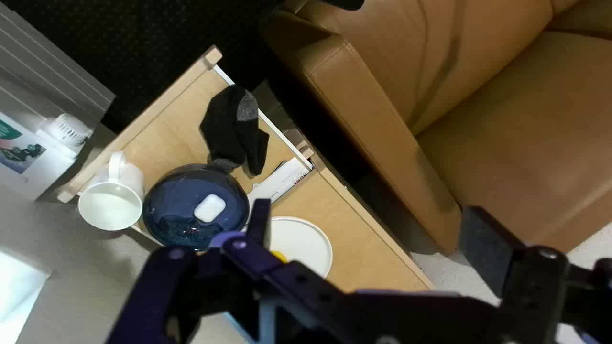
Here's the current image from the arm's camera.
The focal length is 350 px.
depth at the open drawer at x=165, y=139 (mm): 634
distance camera to point x=252, y=112 (mm): 628
point x=443, y=191 observed depth (mm): 823
